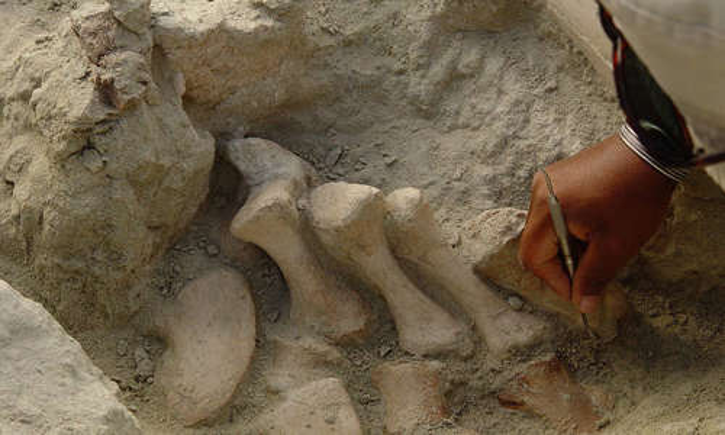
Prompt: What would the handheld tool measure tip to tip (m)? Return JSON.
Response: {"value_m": 0.14}

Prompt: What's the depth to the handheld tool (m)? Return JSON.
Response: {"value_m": 1.26}

